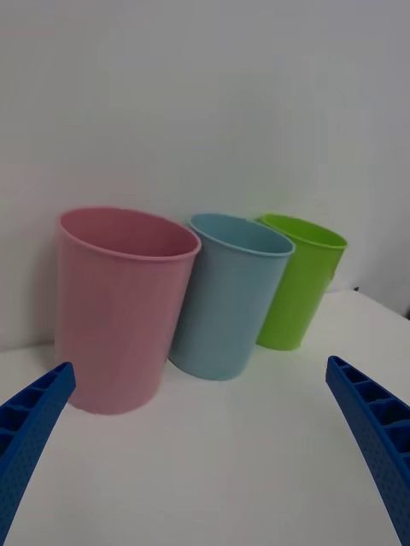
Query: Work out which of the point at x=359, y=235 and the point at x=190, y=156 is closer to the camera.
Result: the point at x=190, y=156
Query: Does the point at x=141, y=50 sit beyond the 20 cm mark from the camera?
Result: yes
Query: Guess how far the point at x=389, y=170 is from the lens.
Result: 80.3 cm
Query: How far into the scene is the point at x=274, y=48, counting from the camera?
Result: 47.8 cm
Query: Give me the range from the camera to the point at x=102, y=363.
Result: 38.4 cm
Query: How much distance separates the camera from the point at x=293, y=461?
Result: 42.1 cm
